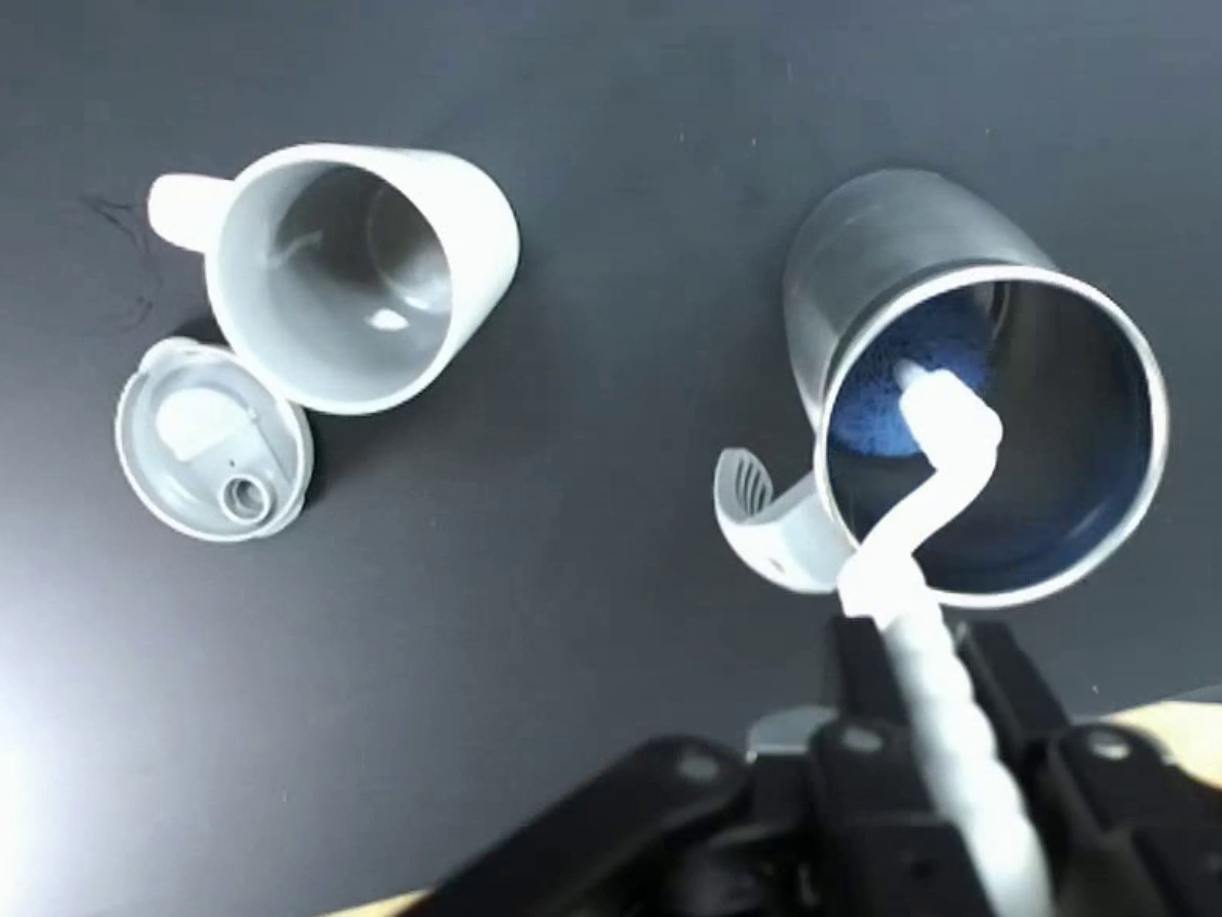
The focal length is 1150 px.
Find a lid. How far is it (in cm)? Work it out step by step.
Pixel: (213, 440)
Endpoints: (128, 379), (293, 518)
Size in the image = √((293 − 128)² + (518 − 379)²) = 216 px
Actual size ≈ 9.4 cm
Depth = focal length × actual size ÷ size in the image = 1150 × 9.4 ÷ 216 = 50.0 cm
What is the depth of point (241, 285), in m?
0.389
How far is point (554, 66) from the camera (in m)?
0.465
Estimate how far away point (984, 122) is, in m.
0.468
